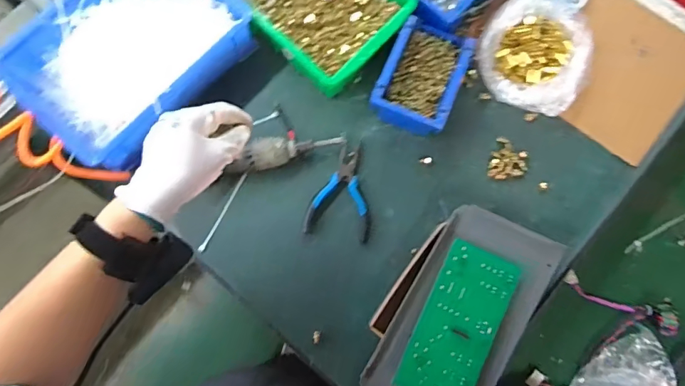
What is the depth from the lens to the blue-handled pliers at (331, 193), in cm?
62.0
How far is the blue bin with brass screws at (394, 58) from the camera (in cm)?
62.4
